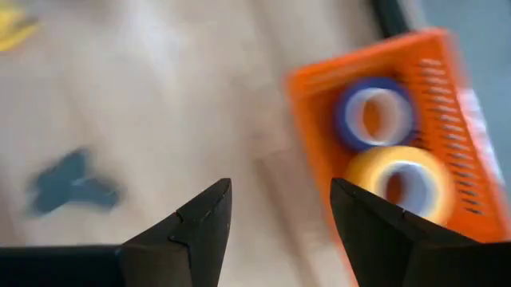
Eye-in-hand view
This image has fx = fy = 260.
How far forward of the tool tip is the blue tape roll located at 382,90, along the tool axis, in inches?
4.1
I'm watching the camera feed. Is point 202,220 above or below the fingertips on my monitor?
below
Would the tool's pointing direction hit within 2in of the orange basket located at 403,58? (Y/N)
N
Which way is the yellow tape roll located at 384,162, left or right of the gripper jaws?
right
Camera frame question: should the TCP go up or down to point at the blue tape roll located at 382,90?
up
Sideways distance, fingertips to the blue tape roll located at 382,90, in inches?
3.2 to the right
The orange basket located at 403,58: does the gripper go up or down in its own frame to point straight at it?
up
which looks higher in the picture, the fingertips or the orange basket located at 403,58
the orange basket located at 403,58
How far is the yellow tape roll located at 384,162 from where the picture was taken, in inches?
6.9
